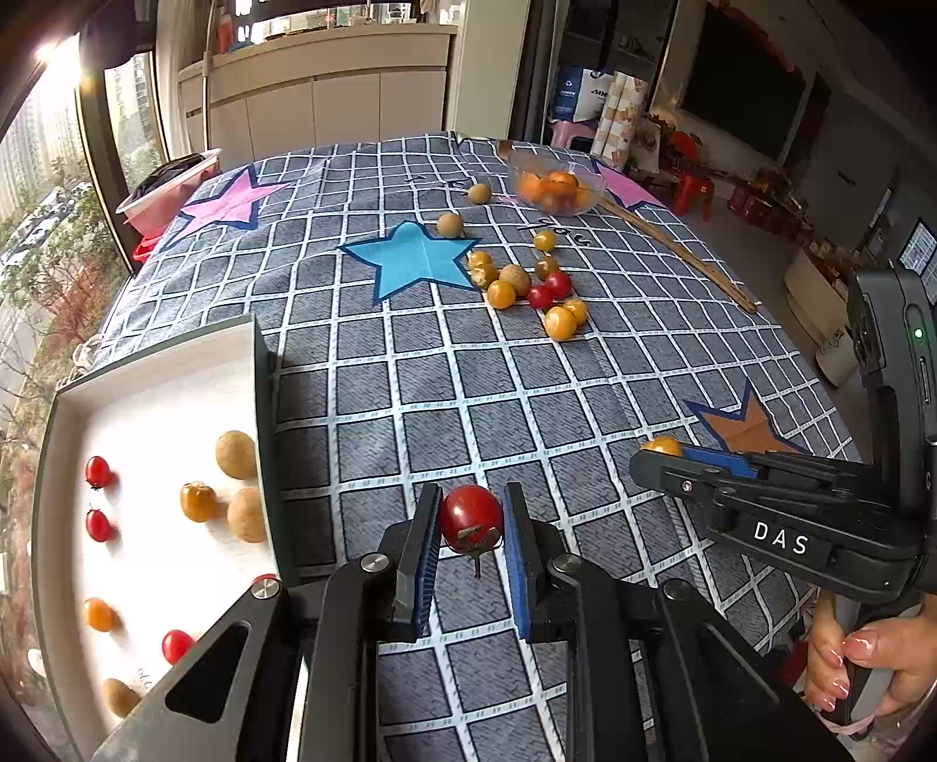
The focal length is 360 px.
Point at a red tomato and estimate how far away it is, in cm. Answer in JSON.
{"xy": [472, 516], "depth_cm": 10.3}
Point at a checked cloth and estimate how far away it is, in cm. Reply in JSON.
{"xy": [445, 376], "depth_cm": 22.7}
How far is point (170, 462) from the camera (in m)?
0.16
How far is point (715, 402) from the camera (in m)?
0.24
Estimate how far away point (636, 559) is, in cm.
17.1
